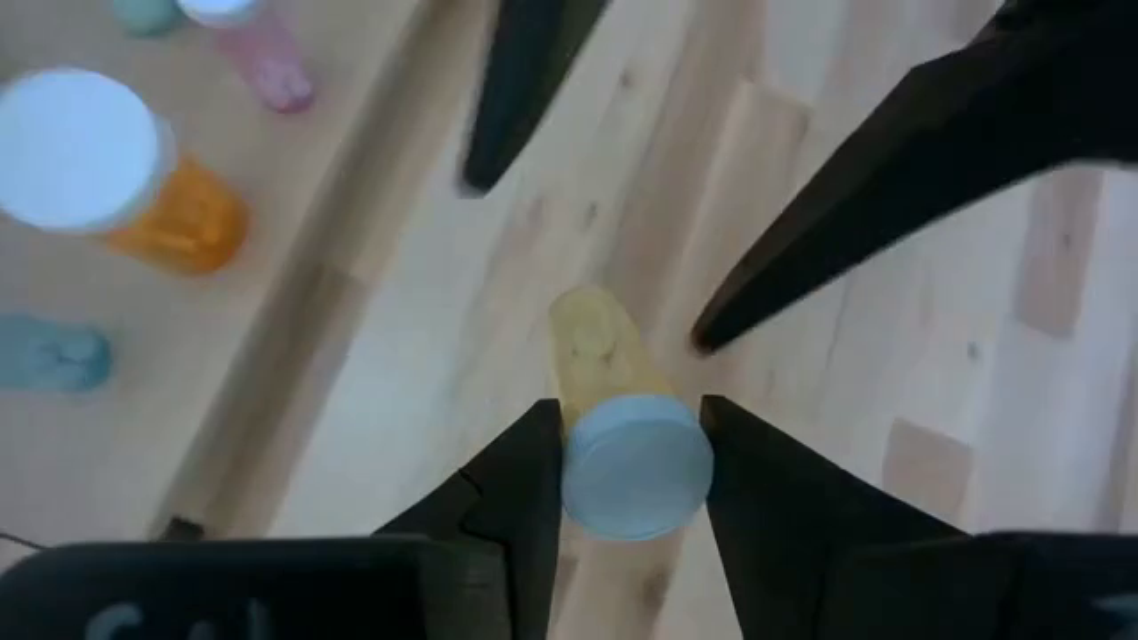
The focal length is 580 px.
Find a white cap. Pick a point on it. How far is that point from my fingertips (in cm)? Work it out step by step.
Where the fingertips would meet: at (627, 426), depth: about 11.0 cm
White cap: at (89, 153), depth: about 15.4 cm
Forward = object depth - fingertip depth = 15.4 - 11.0 = 4.4 cm
Right of the fingertips: about -14.1 cm
Down from the fingertips: about -6.6 cm
Distance = sqrt(forward^2 + right^2 + down^2) = sqrt(4.4^2 + (-14.1)^2 + (-6.6)^2) = 16.2 cm
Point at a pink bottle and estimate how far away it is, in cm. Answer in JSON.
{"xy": [255, 38], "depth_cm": 19.1}
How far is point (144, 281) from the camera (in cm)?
21.3
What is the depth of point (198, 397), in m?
0.21
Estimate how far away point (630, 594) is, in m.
0.26
